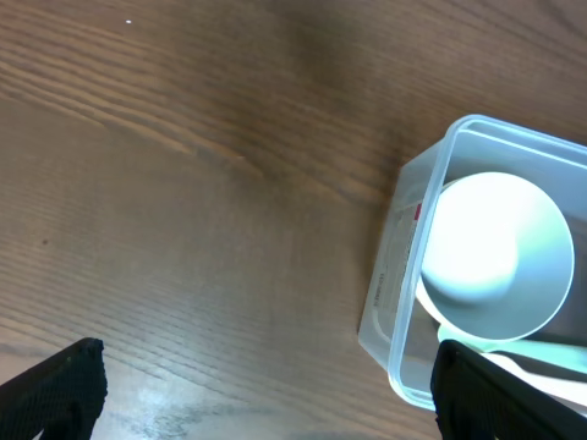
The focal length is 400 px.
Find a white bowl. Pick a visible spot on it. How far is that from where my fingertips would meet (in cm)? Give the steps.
Where the fingertips would meet: pixel (260, 361), depth ≈ 9.5 cm
White bowl: pixel (498, 257), depth ≈ 32.3 cm
Ahead = object depth − fingertip depth = 32.3 − 9.5 = 22.8 cm
Right of the fingertips ≈ 19.3 cm
Down from the fingertips ≈ -0.4 cm
Straight-line distance = √(ahead² + right² + down²) = √(22.8² + 19.3² + (-0.4)²) = 29.9 cm
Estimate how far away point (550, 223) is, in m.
0.288
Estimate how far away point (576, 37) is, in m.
0.371
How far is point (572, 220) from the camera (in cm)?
35.5
